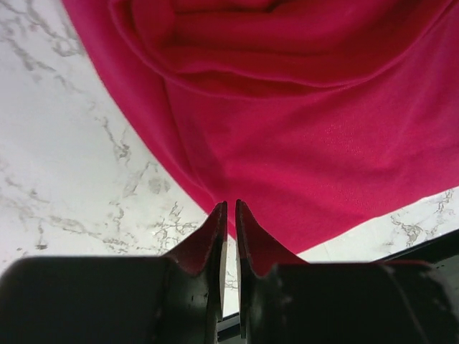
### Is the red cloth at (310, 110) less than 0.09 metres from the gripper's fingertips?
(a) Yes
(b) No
(a)

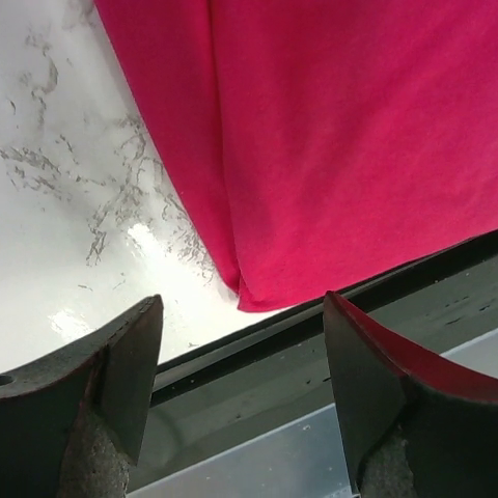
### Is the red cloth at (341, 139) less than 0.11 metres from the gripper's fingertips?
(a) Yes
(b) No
(a)

